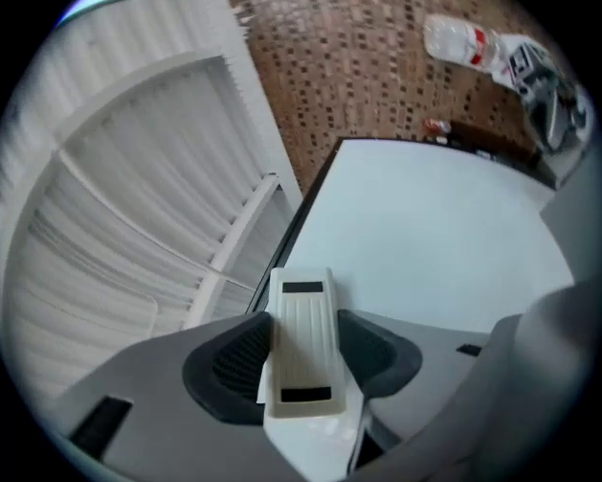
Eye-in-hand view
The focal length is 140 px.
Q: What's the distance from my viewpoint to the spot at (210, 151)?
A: Looks like 1.134 meters.
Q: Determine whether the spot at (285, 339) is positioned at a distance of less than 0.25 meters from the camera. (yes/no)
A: yes
